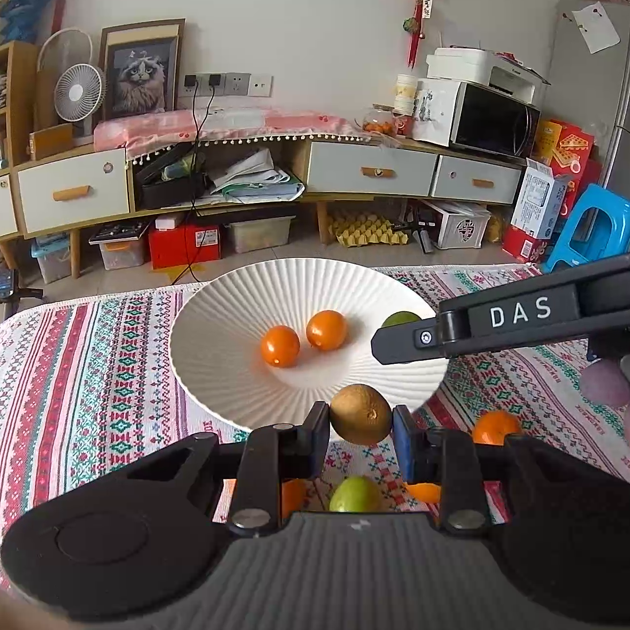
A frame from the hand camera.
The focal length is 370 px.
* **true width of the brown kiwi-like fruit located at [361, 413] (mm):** 23
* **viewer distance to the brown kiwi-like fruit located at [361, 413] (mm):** 140
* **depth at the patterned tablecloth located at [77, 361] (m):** 0.253
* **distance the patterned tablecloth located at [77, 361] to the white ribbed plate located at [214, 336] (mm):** 141
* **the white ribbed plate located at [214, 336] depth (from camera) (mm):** 270
